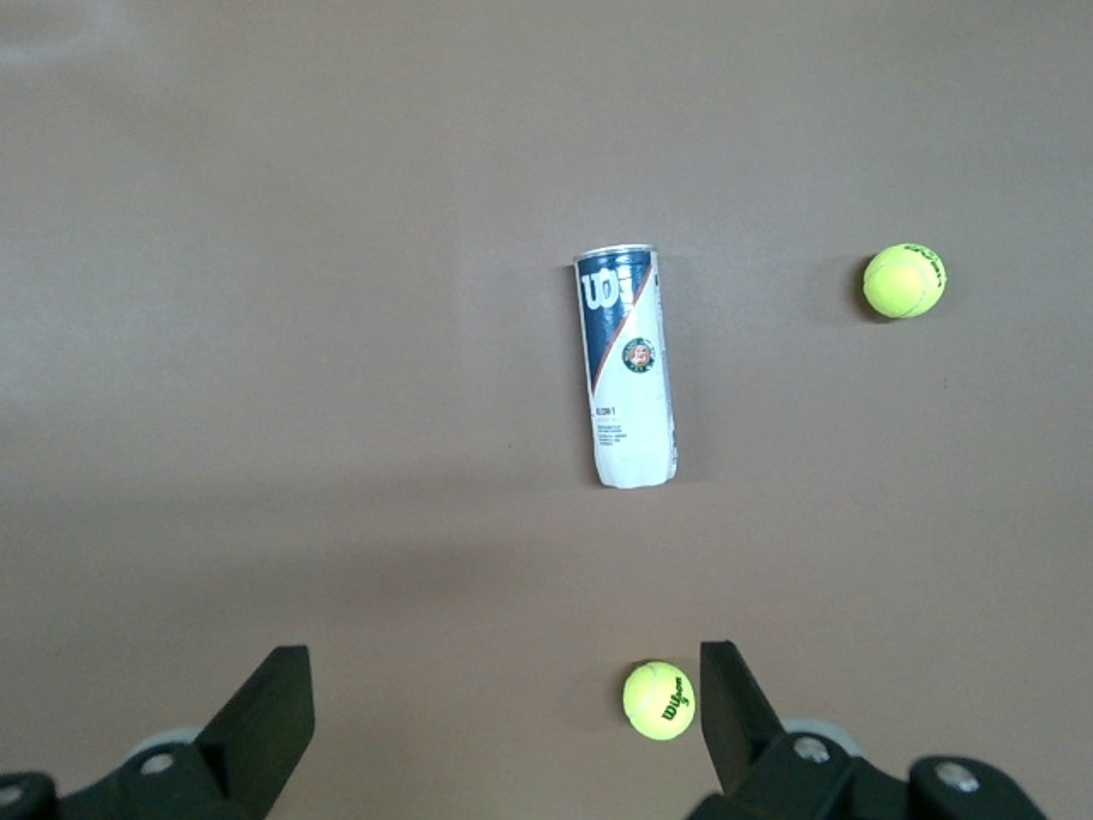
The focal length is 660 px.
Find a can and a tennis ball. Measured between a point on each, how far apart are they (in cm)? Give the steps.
Can: pixel (620, 274), depth ≈ 56.3 cm
Tennis ball: pixel (905, 274), depth ≈ 57.7 cm
Gap across the image ≈ 25.3 cm
Depth gap = 57.7 - 56.3 = 1.4 cm
Distance = √(gap across the image² + depth gap²) = √(25.3² + 1.4²) = 25.3 cm
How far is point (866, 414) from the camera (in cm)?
64.4
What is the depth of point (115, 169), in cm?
62.5
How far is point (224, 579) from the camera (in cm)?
65.7
